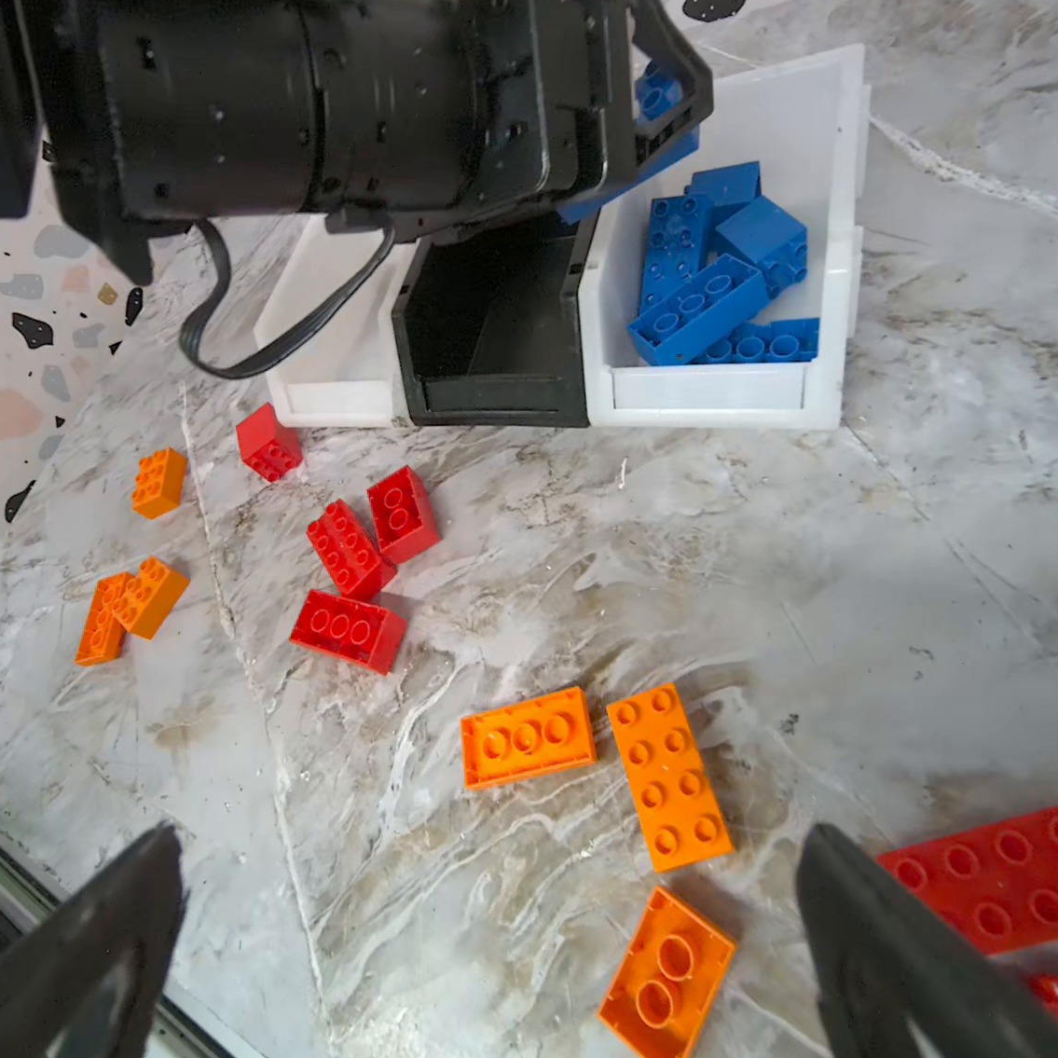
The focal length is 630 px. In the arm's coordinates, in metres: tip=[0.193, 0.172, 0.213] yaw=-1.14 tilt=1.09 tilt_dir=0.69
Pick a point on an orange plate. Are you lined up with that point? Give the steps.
Orange plate: at (526, 739)
Spot straight below the gripper: (704, 902)
Error right in the image ~ -0.070 m
Error up in the image ~ 0.064 m
Image right, in the arm's axes = (cos(yaw), sin(yaw)) = (cos(-1.14), sin(-1.14)) = (0.418, -0.909)
Image up, in the arm's axes = (-sin(yaw), cos(yaw)) = (0.909, 0.418)
Move = error right * image right + error up * image up = -0.070 * (0.418, -0.909) + 0.064 * (0.909, 0.418) = (0.029, 0.090) m
Goal = tip + move = (0.193, 0.172) + (0.029, 0.090) = (0.222, 0.262) m
Length of the move = sqrt(0.029**2 + 0.090**2) = 0.095 m
Lined up (within 0.02 m)? 0.095 >= 0.02, so no
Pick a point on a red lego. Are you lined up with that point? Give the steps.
Red lego: at (1023, 884)
Spot straight below the gripper: (704, 902)
Error right in the image ~ 0.102 m
Error up in the image ~ 0.002 m
Image right, in the arm's axes = (cos(yaw), sin(yaw)) = (cos(-1.14), sin(-1.14)) = (0.418, -0.909)
Image up, in the arm's axes = (-sin(yaw), cos(yaw)) = (0.909, 0.418)
Move = error right * image right + error up * image up = 0.102 * (0.418, -0.909) + 0.002 * (0.909, 0.418) = (0.044, -0.092) m
Goal = tip + move = (0.193, 0.172) + (0.044, -0.092) = (0.237, 0.080) m
Length of the move = sqrt(0.044**2 + (-0.092)**2) = 0.102 m
Lined up (within 0.02 m)? 0.102 >= 0.02, so no
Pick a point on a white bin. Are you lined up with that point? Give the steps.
White bin: at (793, 110)
Spot straight below the gripper: (704, 902)
Error right in the image ~ 0.121 m
Error up in the image ~ 0.342 m
Image right, in the arm's axes = (cos(yaw), sin(yaw)) = (cos(-1.14), sin(-1.14)) = (0.418, -0.909)
Image up, in the arm's axes = (-sin(yaw), cos(yaw)) = (0.909, 0.418)
Move = error right * image right + error up * image up = 0.121 * (0.418, -0.909) + 0.342 * (0.909, 0.418) = (0.361, 0.033) m
Goal = tip + move = (0.193, 0.172) + (0.361, 0.033) = (0.554, 0.205) m
Length of the move = sqrt(0.361**2 + 0.033**2) = 0.363 m
Lined up (within 0.02 m)? 0.363 >= 0.02, so no
